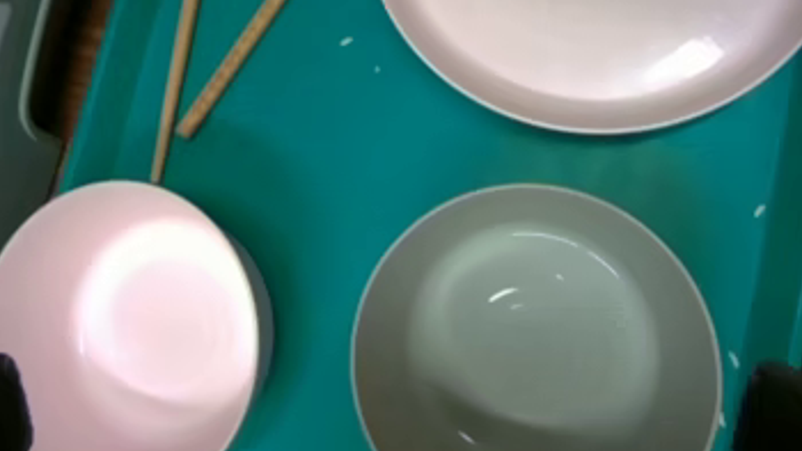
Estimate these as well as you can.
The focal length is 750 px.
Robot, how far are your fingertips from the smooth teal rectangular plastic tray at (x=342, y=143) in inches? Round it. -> about 9 inches
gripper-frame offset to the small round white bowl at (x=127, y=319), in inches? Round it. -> 4 inches left, 5 inches down and 7 inches forward
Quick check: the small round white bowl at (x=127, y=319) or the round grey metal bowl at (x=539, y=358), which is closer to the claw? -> the round grey metal bowl
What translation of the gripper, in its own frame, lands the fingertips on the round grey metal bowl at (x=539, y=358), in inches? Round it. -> 2 inches right, 5 inches down and 6 inches forward
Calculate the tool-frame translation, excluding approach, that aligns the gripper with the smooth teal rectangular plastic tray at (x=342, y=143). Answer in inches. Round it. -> 1 inch left / 3 inches down
